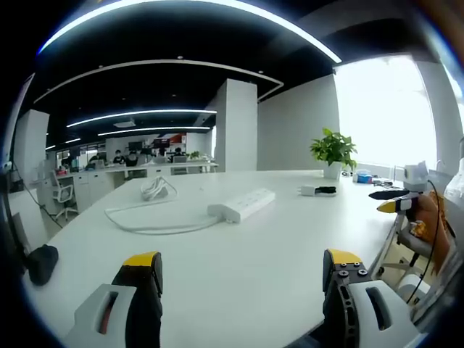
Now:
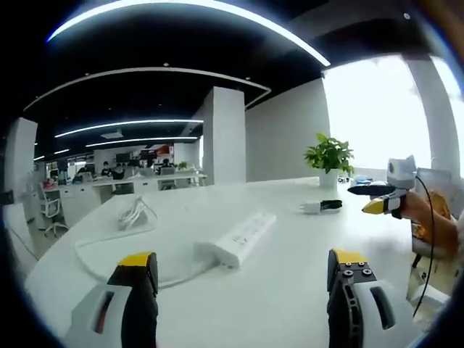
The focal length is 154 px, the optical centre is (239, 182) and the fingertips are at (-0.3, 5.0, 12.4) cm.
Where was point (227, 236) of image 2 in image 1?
[233, 201]
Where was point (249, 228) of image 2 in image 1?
[251, 198]
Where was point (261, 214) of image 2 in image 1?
[262, 190]
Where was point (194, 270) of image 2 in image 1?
[206, 222]
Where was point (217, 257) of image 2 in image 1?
[224, 214]
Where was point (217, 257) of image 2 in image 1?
[224, 215]
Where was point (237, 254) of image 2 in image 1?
[240, 212]
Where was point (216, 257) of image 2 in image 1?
[223, 215]
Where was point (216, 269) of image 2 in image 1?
[223, 223]
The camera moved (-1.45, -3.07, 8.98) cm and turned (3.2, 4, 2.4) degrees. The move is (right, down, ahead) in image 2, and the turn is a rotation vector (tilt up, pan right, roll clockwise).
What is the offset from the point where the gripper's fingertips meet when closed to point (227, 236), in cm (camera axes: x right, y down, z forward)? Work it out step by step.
Match in image 1: (233, 201)
Lens distortion: too large to triangulate
Depth ≈ 25.7 cm
Right of the camera ≈ -2.1 cm
Down from the camera ≈ 9.5 cm
Offset = (right, down, depth) - fingertips = (-2.1, 9.5, 25.7) - (-0.3, 5.0, 12.4) = (-1.8, 4.5, 13.3) cm
Is that point where the fingertips would close? no
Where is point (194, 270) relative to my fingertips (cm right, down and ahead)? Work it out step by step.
Match in image 1: (206, 222)
Lens distortion: too large to triangulate
Depth ≈ 19.3 cm
Right of the camera ≈ -6.6 cm
Down from the camera ≈ 12.9 cm
Offset = (right, down, depth) - fingertips = (-6.6, 12.9, 19.3) - (-0.3, 5.0, 12.4) = (-6.3, 7.9, 6.9) cm
Is that point where the fingertips would close? no
